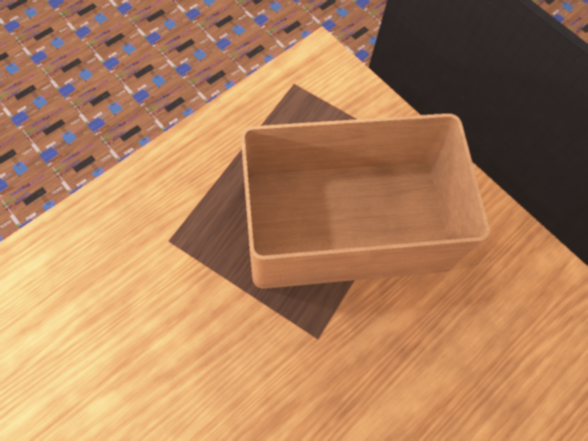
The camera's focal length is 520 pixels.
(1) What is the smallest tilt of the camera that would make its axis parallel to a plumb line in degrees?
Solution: 22 deg
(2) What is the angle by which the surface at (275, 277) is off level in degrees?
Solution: 90 deg
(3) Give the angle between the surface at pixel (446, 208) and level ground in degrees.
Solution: 90 deg
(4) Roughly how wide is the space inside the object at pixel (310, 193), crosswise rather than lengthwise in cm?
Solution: 21.1 cm
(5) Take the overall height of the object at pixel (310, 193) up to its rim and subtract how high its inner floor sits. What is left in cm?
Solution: 15.6 cm
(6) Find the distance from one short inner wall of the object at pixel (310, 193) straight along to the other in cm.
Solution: 34.8 cm
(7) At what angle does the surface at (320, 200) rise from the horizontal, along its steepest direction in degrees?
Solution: 0 deg
